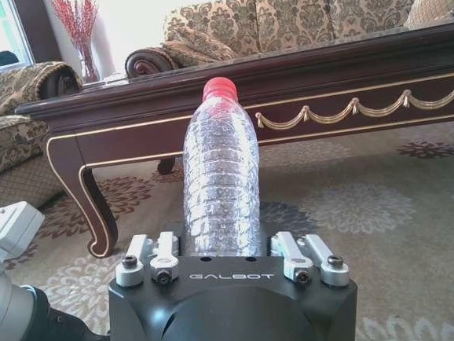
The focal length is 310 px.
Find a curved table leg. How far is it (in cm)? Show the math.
Position in the image: (71, 170)
Edges: (58, 137), (110, 254)
Size in pixels = √((110 − 58)² + (254 − 137)²) = 128 px
Physical size ≈ 40.3 cm
Distance from the camera = focal length × physical size ÷ size in pixels = 310 × 40.3 ÷ 128 = 97.6 cm
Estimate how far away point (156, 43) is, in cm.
280.3
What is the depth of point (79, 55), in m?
2.788
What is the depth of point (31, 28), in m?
2.658
